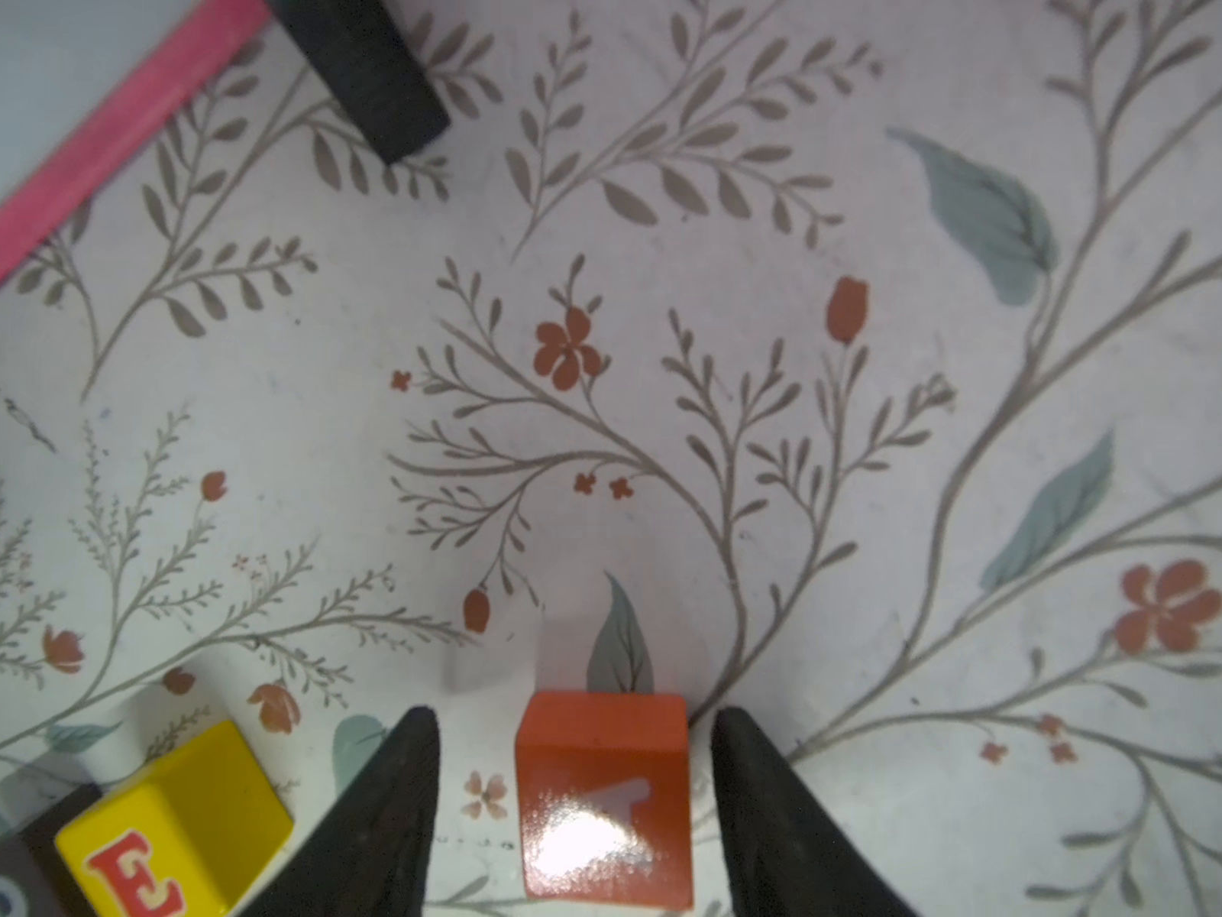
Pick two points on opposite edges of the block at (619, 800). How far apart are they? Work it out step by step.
Actual span ≈ 2.9 cm
Edge pixels: (518, 803), (689, 798)
Span in pixels = √((689 - 518)² + (803 - 798)²) = 171 px
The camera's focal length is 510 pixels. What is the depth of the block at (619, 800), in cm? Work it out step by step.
Depth = focal length · actual span / span in pixels = 510 · 2.9 / 171 = 8.6 cm
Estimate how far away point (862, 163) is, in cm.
8.3
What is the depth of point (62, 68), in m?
0.089
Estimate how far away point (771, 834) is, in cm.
7.0
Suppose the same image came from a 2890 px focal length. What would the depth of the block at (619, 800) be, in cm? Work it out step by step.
Depth = focal length · actual span / span in pixels = 2890 · 2.9 / 171 = 49.0 cm
